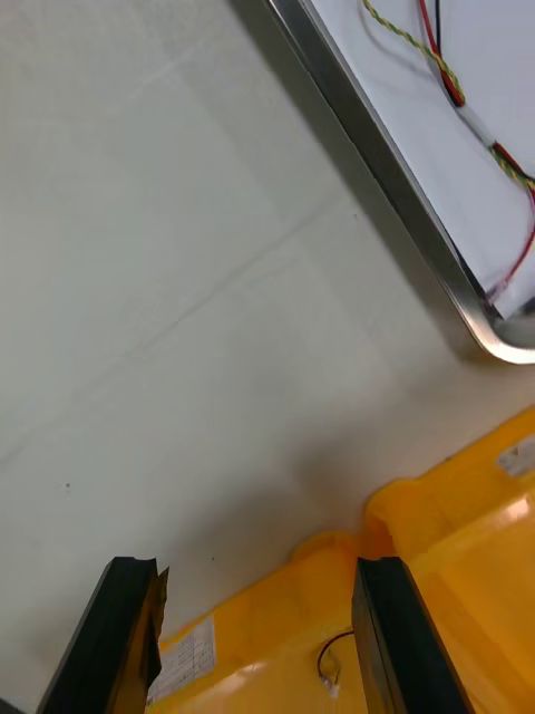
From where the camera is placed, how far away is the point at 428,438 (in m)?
0.28

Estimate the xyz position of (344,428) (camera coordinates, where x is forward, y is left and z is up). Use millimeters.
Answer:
(273, -54, -45)

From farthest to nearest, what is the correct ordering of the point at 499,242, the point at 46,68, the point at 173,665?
the point at 173,665 → the point at 499,242 → the point at 46,68

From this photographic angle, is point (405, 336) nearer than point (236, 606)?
Yes

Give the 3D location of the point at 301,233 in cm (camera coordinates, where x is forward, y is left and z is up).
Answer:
(23.1, -2.3, 6.4)

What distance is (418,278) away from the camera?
0.24 meters

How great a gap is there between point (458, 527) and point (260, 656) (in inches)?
5.18

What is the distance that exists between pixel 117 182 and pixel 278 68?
9.3cm

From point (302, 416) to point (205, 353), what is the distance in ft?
0.23

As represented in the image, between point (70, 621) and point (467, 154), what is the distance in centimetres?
39.4

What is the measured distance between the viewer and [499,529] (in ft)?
0.72

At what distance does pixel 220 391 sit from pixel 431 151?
0.555 feet

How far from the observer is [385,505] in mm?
284

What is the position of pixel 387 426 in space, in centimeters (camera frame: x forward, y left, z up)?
(27.6, -8.1, -4.4)

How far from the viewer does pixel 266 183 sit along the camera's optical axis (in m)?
0.22

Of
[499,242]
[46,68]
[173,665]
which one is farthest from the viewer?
[173,665]

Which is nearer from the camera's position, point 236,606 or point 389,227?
point 389,227

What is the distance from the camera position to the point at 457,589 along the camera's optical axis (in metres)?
0.32

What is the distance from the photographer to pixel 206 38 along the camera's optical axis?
198 millimetres

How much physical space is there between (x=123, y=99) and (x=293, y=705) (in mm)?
443

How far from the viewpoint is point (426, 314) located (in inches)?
9.92

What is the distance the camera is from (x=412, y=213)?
0.22m

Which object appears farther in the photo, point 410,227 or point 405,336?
point 405,336
